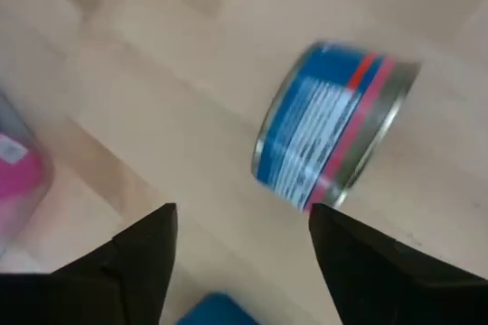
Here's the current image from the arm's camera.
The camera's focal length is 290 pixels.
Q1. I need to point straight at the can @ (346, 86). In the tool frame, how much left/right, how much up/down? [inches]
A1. right by 2.0, up by 1.7

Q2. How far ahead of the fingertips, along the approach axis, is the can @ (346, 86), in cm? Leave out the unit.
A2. 3.9

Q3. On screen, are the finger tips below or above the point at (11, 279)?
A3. above

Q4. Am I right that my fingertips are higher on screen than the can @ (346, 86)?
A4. no

